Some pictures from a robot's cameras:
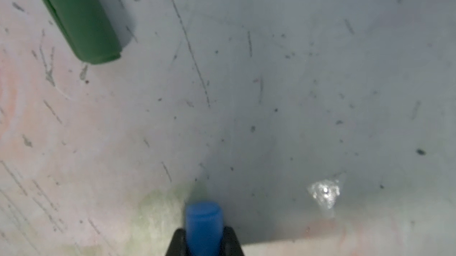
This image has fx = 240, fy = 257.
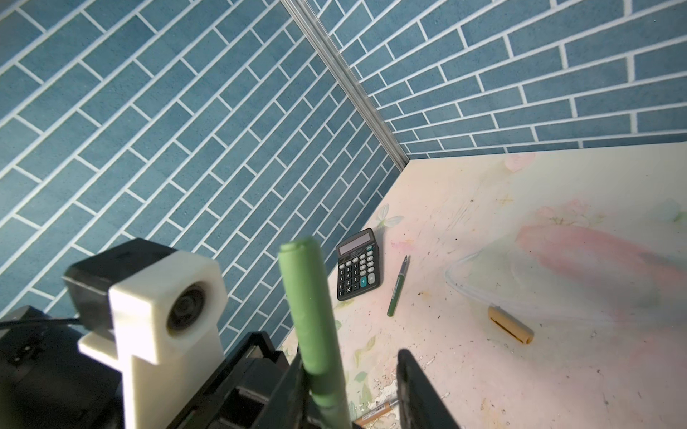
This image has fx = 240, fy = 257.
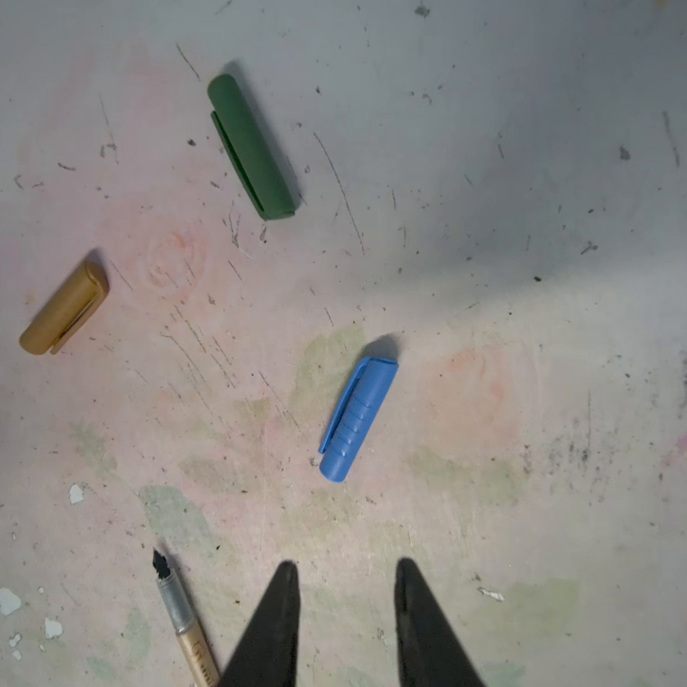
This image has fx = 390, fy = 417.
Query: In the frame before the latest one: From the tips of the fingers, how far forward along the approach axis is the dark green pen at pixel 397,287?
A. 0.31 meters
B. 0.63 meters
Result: A. 0.31 meters
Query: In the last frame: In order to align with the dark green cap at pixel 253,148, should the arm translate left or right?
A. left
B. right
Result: A. left
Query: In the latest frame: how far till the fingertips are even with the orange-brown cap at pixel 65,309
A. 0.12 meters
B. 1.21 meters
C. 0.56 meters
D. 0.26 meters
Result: A. 0.12 meters
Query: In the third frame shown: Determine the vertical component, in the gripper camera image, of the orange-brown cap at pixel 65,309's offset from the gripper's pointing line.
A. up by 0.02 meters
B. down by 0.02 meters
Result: A. up by 0.02 meters
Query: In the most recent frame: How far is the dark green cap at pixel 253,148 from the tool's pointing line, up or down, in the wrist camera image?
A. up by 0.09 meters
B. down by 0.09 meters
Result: A. up by 0.09 meters
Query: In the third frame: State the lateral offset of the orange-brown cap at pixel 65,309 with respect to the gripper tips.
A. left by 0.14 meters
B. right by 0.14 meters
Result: A. left by 0.14 meters
